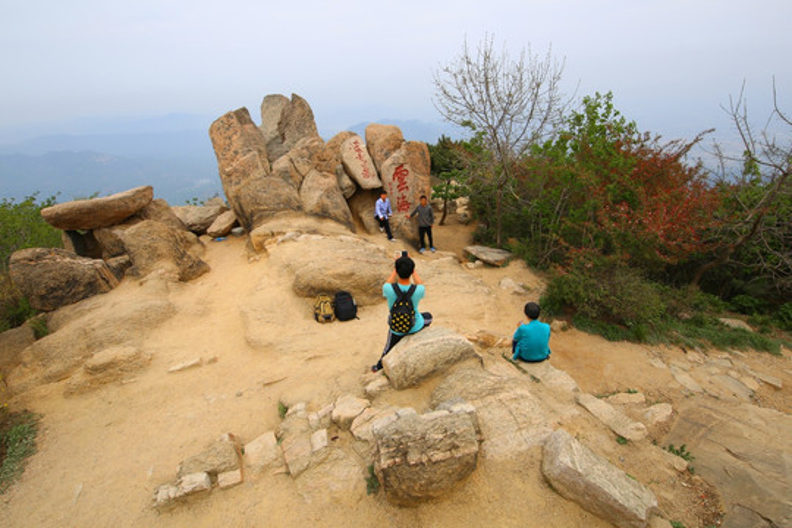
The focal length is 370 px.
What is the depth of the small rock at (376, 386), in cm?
489.5
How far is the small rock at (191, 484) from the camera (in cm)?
399.0
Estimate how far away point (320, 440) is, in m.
4.314
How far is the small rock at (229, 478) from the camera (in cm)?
407.8
